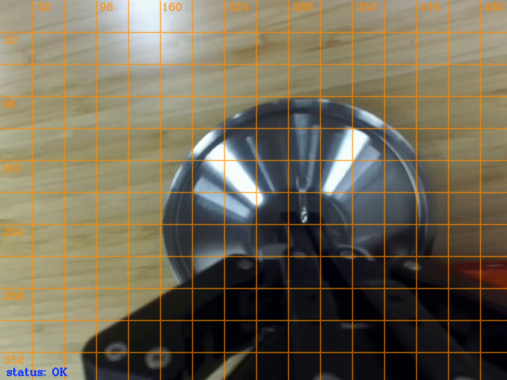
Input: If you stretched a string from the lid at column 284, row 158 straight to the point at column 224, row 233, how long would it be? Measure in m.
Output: 0.045
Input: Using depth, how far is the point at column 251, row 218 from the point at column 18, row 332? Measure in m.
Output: 0.190
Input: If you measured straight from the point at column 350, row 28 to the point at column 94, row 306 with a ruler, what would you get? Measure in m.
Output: 0.213
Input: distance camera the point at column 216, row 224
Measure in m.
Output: 0.180
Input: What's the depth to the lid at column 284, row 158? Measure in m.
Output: 0.172
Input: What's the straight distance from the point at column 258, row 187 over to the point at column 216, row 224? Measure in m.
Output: 0.027
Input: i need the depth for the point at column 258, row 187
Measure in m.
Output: 0.175
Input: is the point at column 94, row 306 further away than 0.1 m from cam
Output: yes
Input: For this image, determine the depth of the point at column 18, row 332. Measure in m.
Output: 0.249
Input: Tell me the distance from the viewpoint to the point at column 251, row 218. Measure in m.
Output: 0.177
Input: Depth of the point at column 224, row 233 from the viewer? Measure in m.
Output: 0.180
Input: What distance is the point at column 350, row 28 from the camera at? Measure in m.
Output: 0.170
